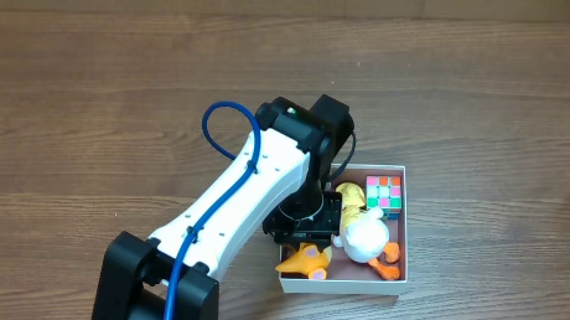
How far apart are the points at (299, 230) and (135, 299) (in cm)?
26.9
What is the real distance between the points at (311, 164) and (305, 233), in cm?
16.2
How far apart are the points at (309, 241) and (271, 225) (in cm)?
5.3
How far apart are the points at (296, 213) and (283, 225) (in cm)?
4.1
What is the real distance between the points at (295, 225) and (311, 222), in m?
0.02
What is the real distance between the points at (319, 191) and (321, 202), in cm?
2.7
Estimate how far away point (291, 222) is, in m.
0.72
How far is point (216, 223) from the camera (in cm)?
48.7
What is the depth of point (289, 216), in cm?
70.8
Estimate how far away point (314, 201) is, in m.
0.69
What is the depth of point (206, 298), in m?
0.44
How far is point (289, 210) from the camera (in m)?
0.69
